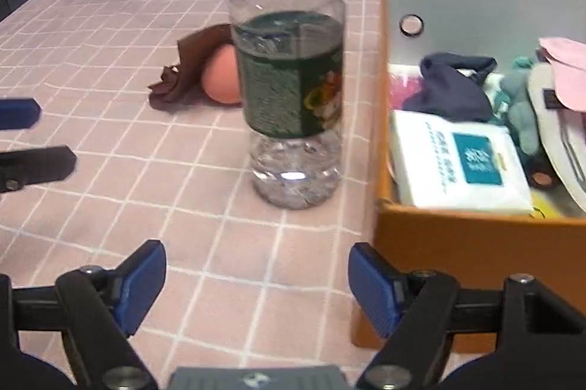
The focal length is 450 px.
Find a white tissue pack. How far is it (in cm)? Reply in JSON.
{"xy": [455, 166], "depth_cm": 26.0}
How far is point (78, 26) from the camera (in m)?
0.590
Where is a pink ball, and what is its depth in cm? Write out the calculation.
Location: (220, 82)
Edge pixels: (216, 50), (223, 105)
Span in the image = √((223 − 216)² + (105 − 50)²) = 55 px
Physical span ≈ 4.8 cm
Distance = focal length × physical span / span in the image = 450 × 4.8 / 55 = 39.3 cm
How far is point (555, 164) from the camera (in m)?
0.264
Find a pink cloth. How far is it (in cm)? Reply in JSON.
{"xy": [573, 76], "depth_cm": 27.5}
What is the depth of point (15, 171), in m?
0.168
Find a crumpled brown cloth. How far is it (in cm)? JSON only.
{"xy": [185, 76], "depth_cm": 38.1}
